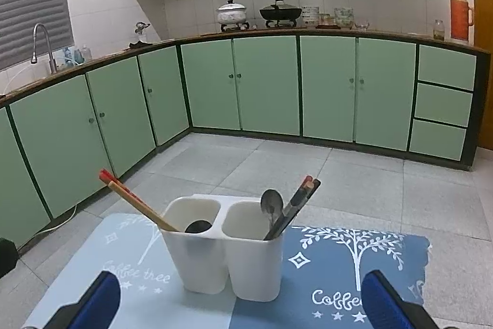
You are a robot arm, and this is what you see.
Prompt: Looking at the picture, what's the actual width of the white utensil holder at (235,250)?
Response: 14.2 centimetres

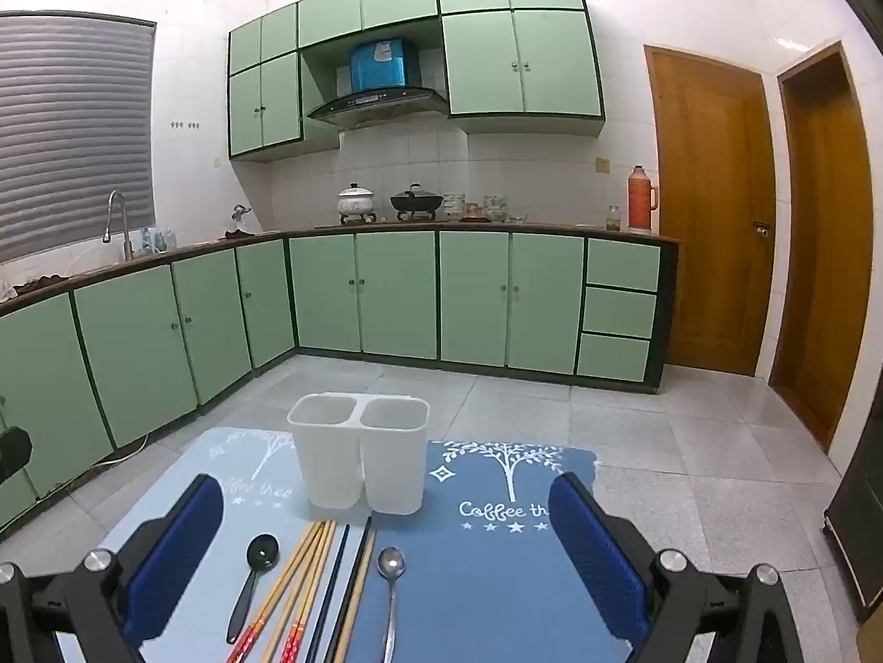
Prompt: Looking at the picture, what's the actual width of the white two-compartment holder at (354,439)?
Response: 14.4 centimetres

